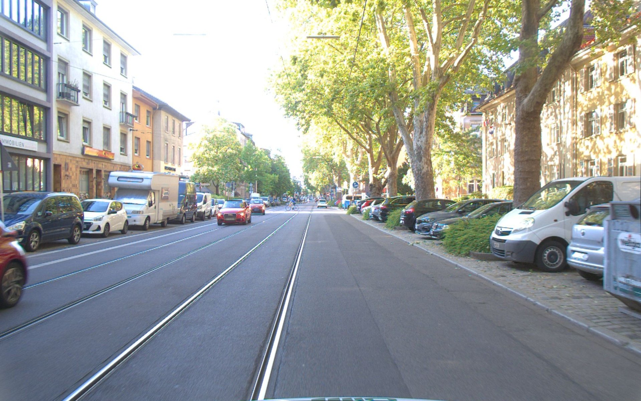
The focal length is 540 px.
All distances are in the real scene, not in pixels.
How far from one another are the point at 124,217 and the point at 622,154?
2748 cm

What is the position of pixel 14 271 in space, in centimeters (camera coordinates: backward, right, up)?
(-762, -440, -100)

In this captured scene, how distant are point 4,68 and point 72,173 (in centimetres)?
882

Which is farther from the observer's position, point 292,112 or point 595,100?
point 292,112

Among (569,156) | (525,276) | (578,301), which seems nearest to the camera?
(578,301)

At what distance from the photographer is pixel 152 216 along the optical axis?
28095mm

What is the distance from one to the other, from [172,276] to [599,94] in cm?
3144

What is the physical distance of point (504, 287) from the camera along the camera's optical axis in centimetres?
989

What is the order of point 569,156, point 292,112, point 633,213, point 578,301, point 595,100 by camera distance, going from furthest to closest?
point 292,112 → point 569,156 → point 595,100 → point 578,301 → point 633,213

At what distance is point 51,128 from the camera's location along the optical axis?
31766mm

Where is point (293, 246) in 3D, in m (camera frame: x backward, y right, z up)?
(-17.45, -1.03, -1.50)

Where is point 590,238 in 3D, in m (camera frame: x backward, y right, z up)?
(-9.38, 4.61, -0.67)

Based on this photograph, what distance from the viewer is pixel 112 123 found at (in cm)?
4195

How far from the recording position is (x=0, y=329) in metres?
6.35

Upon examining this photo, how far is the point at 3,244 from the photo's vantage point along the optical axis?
7.43 m

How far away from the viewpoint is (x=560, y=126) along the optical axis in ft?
126

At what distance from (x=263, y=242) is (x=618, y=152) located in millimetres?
23358

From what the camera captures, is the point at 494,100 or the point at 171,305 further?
the point at 494,100

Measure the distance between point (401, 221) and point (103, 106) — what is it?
2620 centimetres

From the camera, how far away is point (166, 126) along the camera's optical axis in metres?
54.2

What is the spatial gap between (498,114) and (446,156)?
43.1 feet

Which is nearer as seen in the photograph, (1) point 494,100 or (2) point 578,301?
(2) point 578,301

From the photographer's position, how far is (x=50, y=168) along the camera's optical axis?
3177 cm
